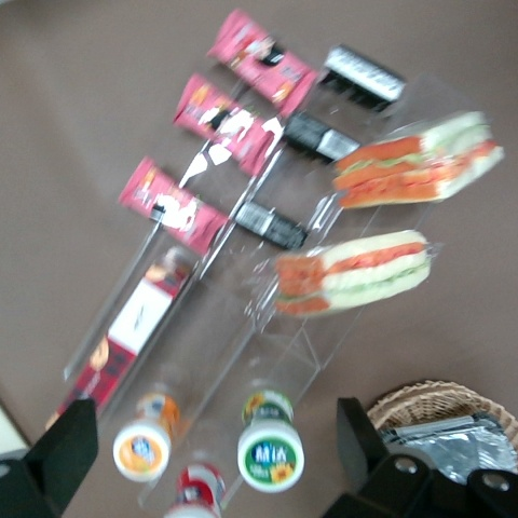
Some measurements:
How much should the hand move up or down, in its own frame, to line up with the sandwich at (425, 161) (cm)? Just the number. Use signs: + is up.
10.4
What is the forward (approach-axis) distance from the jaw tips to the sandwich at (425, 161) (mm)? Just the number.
149
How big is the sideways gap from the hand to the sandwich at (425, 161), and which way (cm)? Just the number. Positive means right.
13.4
